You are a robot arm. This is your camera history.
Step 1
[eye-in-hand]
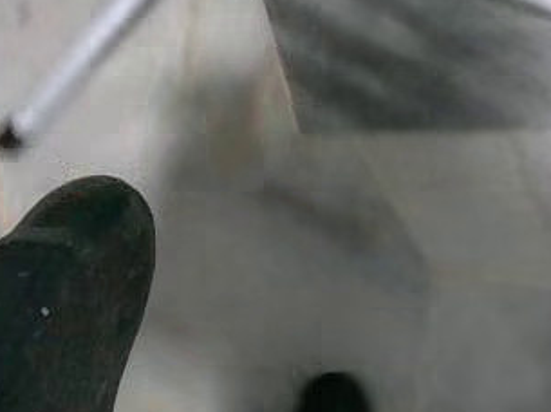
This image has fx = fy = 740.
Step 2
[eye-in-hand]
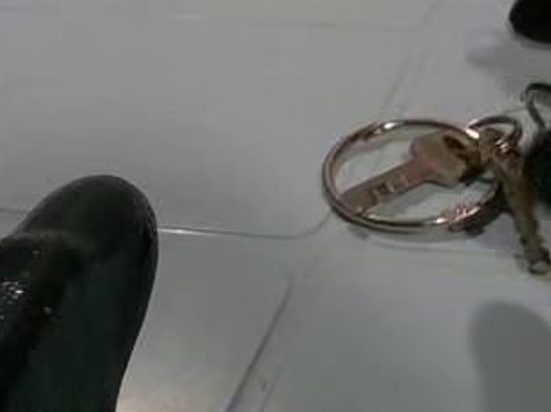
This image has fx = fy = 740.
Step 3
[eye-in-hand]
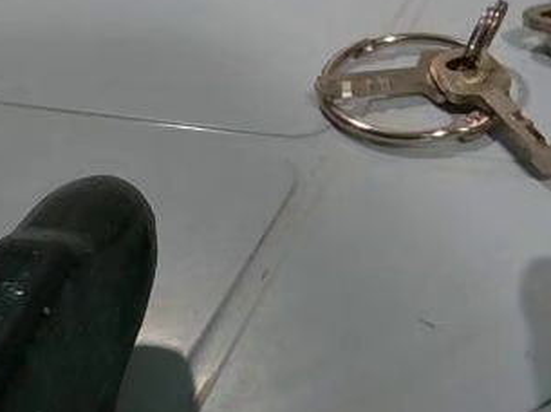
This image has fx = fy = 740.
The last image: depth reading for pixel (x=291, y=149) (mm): 141
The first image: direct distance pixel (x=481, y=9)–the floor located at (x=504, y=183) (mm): 182
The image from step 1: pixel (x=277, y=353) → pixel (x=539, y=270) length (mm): 249
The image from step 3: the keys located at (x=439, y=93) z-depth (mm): 153
